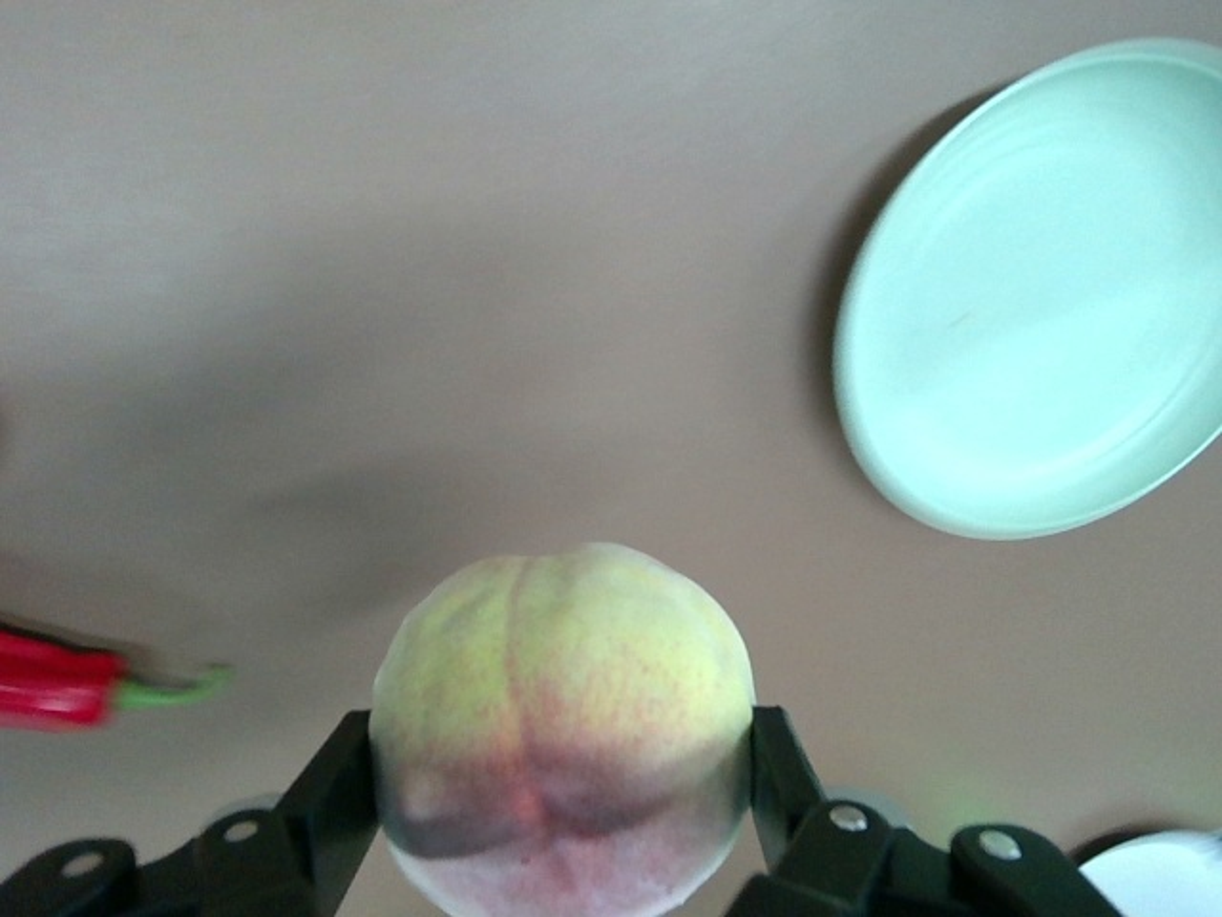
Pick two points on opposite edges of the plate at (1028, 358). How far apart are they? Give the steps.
True size ≈ 22.3 cm
Edges: (1028, 75), (1028, 535)
Size in pixels = 535 − 75 = 460 px
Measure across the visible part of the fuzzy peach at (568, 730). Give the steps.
True size ≈ 7.4 cm
Edges: (371, 730), (747, 730)
Size in pixels = 747 − 371 = 376 px
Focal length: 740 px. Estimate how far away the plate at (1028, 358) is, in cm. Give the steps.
Depth = focal length × true size / size in pixels = 740 × 22.3 / 460 = 35.9 cm
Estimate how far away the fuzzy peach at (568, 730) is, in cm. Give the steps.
Depth = focal length × true size / size in pixels = 740 × 7.4 / 376 = 14.6 cm
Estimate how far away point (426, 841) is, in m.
0.137
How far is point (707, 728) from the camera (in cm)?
14.3
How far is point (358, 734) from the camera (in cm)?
14.1
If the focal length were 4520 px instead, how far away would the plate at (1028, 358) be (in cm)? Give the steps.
Depth = focal length × true size / size in pixels = 4520 × 22.3 / 460 = 219.1 cm
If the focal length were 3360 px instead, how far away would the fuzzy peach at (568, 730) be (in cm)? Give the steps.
Depth = focal length × true size / size in pixels = 3360 × 7.4 / 376 = 66.1 cm
